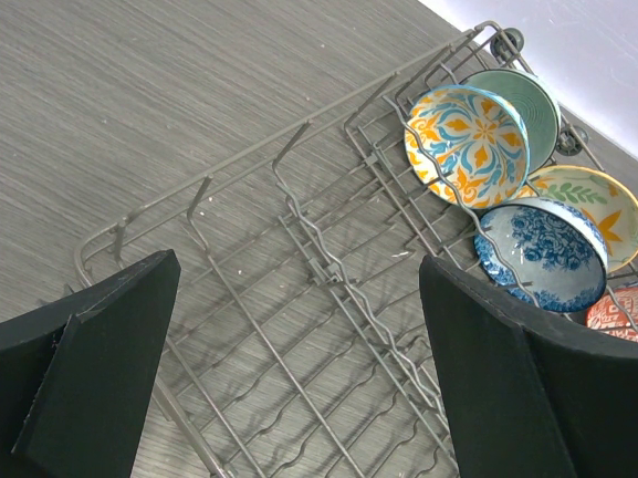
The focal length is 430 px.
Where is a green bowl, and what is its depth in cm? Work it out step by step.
Position in the image: (521, 90)
Opposite edges: (492, 69), (553, 151)
Span in the image = √((553 - 492)² + (151 - 69)²) = 102 px
Physical span ≈ 9.2 cm
Distance = focal length × physical span / span in the image = 430 × 9.2 / 102 = 38.8 cm
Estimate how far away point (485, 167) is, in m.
0.418
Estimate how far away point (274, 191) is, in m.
0.379
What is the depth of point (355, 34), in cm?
47.8
